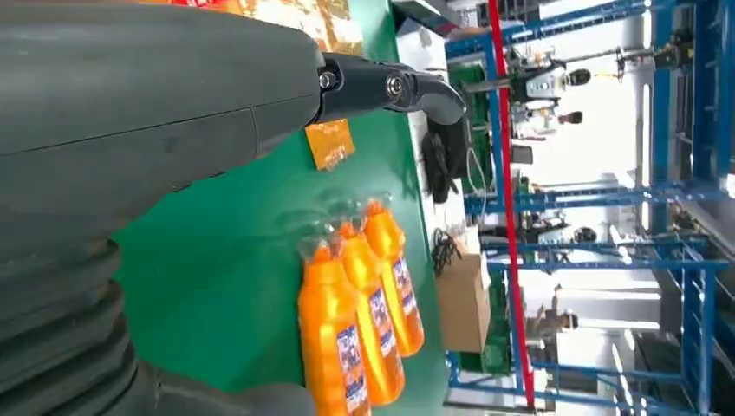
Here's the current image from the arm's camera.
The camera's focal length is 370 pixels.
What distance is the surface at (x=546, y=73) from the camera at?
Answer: I'd estimate 3.445 m.
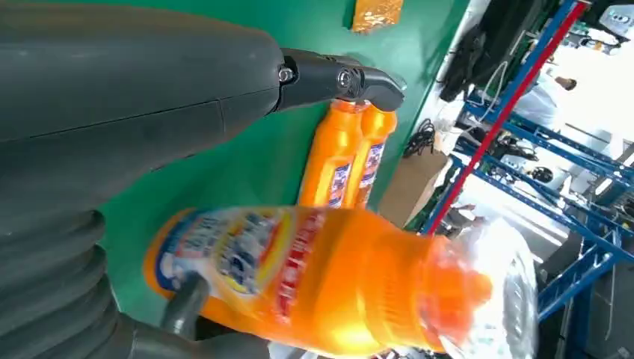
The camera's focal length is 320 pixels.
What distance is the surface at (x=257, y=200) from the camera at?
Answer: I'd estimate 0.464 m.
